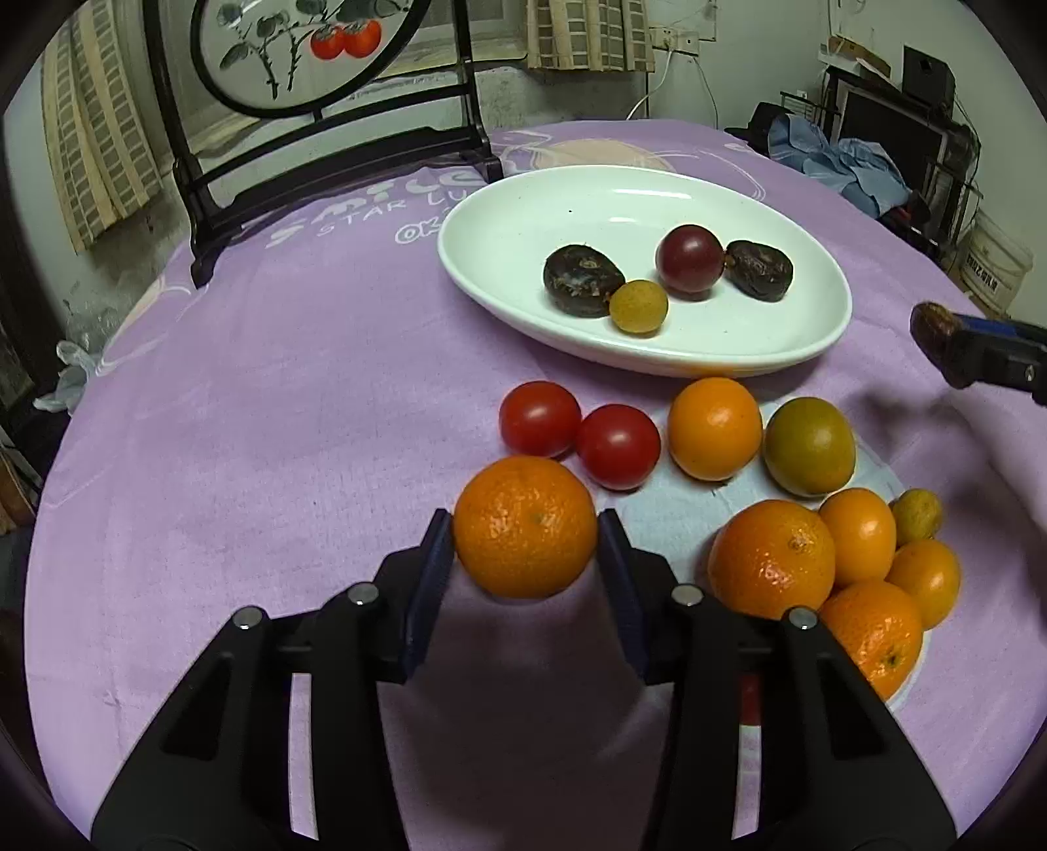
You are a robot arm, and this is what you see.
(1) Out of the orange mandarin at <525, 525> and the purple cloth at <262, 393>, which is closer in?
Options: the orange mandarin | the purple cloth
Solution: the orange mandarin
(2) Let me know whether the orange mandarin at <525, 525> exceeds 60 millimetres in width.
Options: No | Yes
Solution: No
